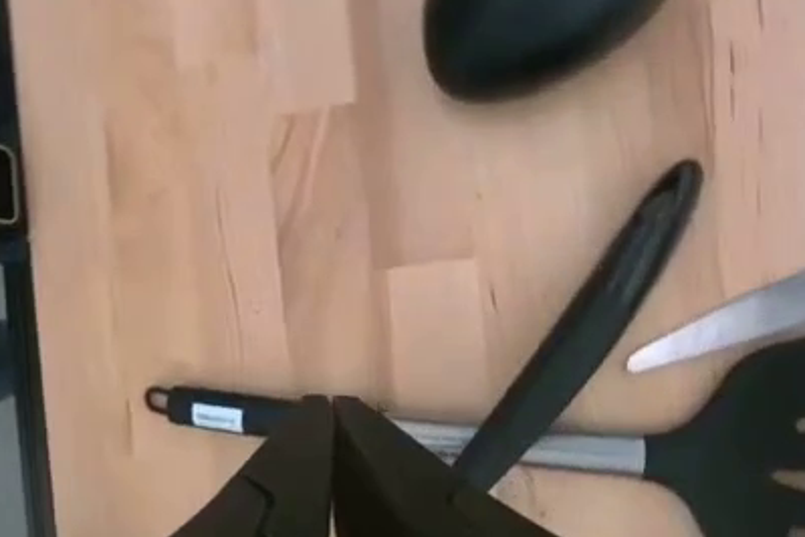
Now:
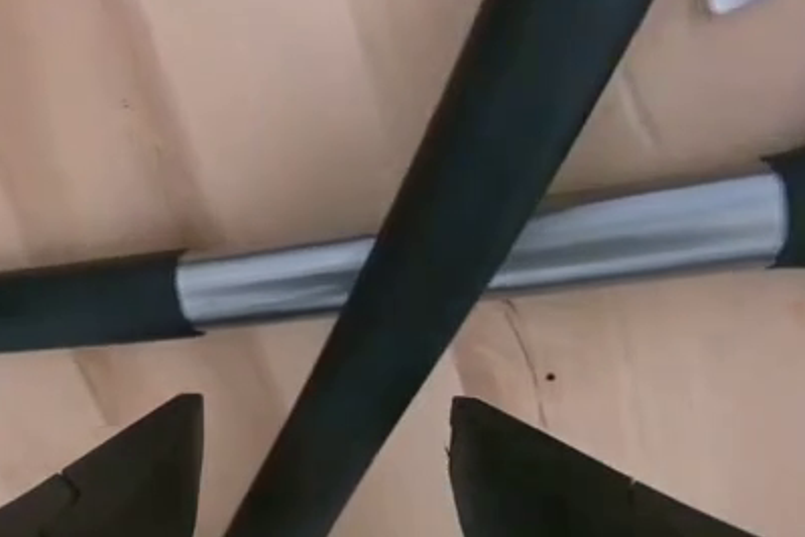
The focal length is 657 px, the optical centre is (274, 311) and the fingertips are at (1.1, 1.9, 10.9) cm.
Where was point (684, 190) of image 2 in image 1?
[606, 438]
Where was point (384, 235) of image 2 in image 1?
[485, 425]
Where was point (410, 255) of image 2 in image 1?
[495, 435]
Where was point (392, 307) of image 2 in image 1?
[483, 458]
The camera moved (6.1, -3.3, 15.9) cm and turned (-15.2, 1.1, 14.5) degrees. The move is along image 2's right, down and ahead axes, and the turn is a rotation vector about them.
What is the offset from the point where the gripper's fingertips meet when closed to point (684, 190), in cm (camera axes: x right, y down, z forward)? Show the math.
Same point in image 1: (606, 438)
Lens distortion: small
Corrected for the turn = (606, 438) rotated by (15.2, -1.1, -14.5) degrees = (590, 179)
Disparity in x = 590 − 684 = -94 px
Pixels from centre = 590 − 274 = 316 px
Depth = (focal length × move right − pixels from centre × move ahead) ÷ disparity = (657 × 6.1 − 316 × 15.9) ÷ (-94) = (4007.7 − 5024.4) ÷ (-94) = -1016.7 ÷ (-94) = 10.8 cm
Right of the camera = (x − centre x) × depth ÷ focal length = (684 − 274) × 10.8 ÷ 657 = 6.7 cm
Down from the camera = (y − centre y) × depth ÷ focal length = (190 − 311) × 10.8 ÷ 657 = -2.0 cm
From the fingertips = (right, down, depth) − fingertips = (6.7, -2.0, 10.8) − (1.1, 1.9, 10.9) = (5.6, -3.9, -0.1) cm
Between the fingers? no
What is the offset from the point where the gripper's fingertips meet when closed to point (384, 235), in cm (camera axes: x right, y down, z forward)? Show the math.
Same point in image 1: (485, 425)
Lens distortion: small
Corrected for the turn = (485, 425) rotated by (15.2, -1.1, -14.5) degrees = (471, 197)
Disparity in x = 471 − 384 = 87 px
Pixels from centre = 471 − 274 = 197 px
Depth = (focal length × move right − pixels from centre × move ahead) ÷ disparity = (657 × 6.1 − 197 × 15.9) ÷ 87 = (4007.7 − 3132.3) ÷ 87 = 875.4 ÷ 87 = 10.1 cm
Right of the camera = (x − centre x) × depth ÷ focal length = (384 − 274) × 10.1 ÷ 657 = 1.7 cm
Down from the camera = (y − centre y) × depth ÷ focal length = (235 − 311) × 10.1 ÷ 657 = -1.2 cm
From the fingertips = (right, down, depth) − fingertips = (1.7, -1.2, 10.1) − (1.1, 1.9, 10.9) = (0.6, -3.1, -0.8) cm
Between the fingers? no
